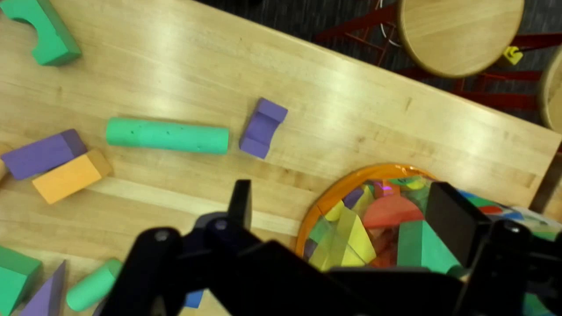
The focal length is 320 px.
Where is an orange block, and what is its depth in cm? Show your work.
Position in the image: (72, 176)
Opposite edges: (65, 163), (79, 190)
Apparent size = √((79 - 65)² + (190 - 163)²) = 30 px
True size ≈ 3.9 cm
Distance from the camera = focal length · true size / apparent size = 320 · 3.9 / 30 = 41.6 cm
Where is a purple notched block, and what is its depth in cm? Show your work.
Position in the image: (262, 128)
Opposite edges: (249, 153), (274, 103)
Apparent size = √((274 - 249)² + (153 - 103)²) = 56 px
True size ≈ 7.5 cm
Distance from the camera = focal length · true size / apparent size = 320 · 7.5 / 56 = 42.9 cm
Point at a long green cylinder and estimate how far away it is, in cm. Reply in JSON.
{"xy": [167, 135], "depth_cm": 41.7}
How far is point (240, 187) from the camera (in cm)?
14.5
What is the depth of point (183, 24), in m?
0.423
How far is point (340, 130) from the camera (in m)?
0.486
